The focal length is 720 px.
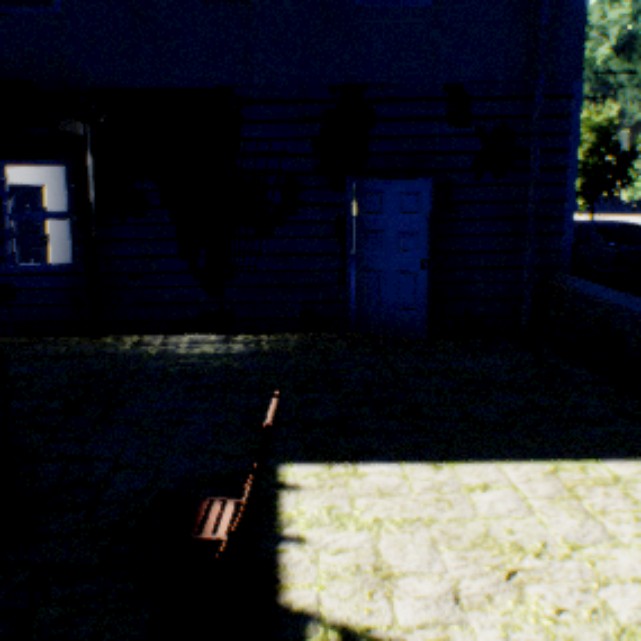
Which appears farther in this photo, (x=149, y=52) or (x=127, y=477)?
(x=149, y=52)

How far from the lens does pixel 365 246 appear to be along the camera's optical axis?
10.4m

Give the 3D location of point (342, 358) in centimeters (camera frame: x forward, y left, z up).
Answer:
(916, -26, -48)

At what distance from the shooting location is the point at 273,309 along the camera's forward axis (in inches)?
415

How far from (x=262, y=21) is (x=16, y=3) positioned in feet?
40.3

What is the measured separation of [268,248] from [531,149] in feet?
12.8

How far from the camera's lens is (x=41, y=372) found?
27.8 ft

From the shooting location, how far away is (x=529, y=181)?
34.2 ft

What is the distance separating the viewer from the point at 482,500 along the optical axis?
17.0 ft

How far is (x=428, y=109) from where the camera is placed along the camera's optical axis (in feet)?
33.2

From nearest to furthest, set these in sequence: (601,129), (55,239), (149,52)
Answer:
(149,52) → (55,239) → (601,129)

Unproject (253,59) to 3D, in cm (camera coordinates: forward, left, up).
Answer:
(985, 95, 358)

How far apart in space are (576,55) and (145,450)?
7976 millimetres

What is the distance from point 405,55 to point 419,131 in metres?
1.03

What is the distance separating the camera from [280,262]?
10.4 meters

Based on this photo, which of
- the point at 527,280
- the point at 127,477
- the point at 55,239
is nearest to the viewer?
the point at 127,477

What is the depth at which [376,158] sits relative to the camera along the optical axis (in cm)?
1021

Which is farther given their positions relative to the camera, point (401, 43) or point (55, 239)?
point (55, 239)

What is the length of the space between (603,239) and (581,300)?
7613 millimetres

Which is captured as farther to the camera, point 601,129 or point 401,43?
point 601,129

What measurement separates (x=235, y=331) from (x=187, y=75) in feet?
12.0

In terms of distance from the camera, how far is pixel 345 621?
147 inches

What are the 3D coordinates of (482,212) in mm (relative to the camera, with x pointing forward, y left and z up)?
(10453, -2265, 1539)
